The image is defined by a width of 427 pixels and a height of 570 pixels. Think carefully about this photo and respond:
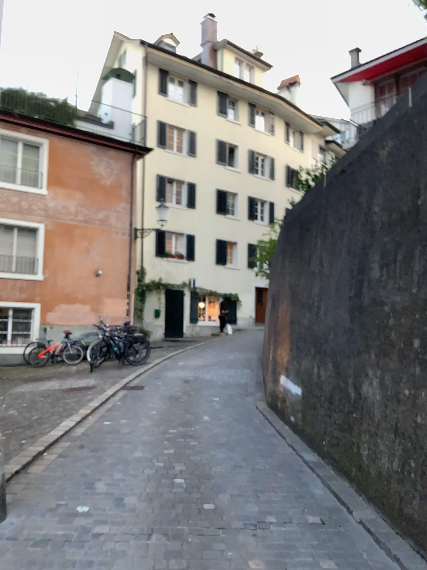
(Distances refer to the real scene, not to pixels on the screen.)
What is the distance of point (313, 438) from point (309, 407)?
345 millimetres

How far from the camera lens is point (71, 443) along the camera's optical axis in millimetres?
4695

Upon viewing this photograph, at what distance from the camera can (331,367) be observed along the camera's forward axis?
444 centimetres

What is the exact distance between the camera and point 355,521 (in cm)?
318

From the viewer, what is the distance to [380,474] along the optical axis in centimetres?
325

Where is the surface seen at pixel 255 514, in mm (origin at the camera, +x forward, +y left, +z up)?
(3236, -292, -1590)

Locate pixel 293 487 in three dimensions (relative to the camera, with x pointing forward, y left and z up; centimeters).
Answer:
(373, -63, -162)

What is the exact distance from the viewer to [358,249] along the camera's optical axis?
4137mm

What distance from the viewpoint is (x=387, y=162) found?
374cm

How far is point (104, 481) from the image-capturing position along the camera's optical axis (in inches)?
146

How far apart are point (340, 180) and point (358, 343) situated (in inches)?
68.2

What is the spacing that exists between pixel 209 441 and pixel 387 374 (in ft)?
7.06

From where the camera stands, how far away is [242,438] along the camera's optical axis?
4953mm

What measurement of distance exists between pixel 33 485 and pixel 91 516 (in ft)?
2.46

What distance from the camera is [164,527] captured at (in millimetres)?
2977

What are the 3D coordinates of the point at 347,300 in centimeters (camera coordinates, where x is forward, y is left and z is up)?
(425, -119, -19)
